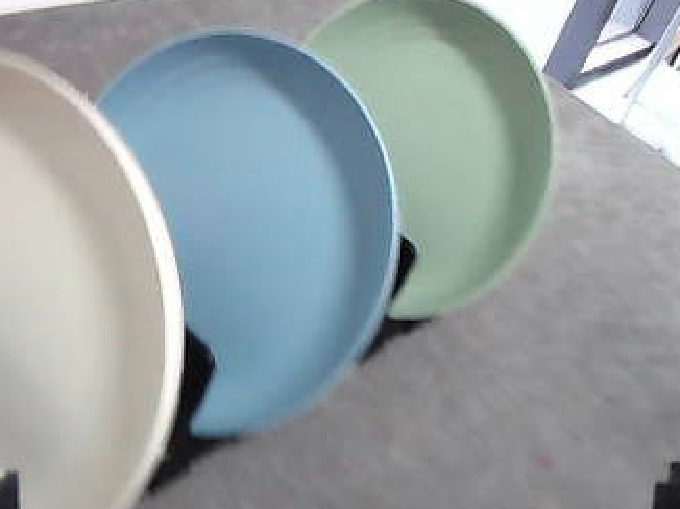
* **camera range to pixel x=7, y=389:** 41.1 cm.
* **pixel x=434, y=409 vs pixel x=345, y=345 nearer:** Pixel x=345, y=345.
* **depth at pixel x=322, y=447:** 52.1 cm.
* **pixel x=88, y=338 → pixel x=597, y=303 length:** 43.5 cm.
* **estimated depth of pixel x=88, y=338:** 38.8 cm.
* **pixel x=478, y=199 distance from viewpoint:** 58.2 cm.
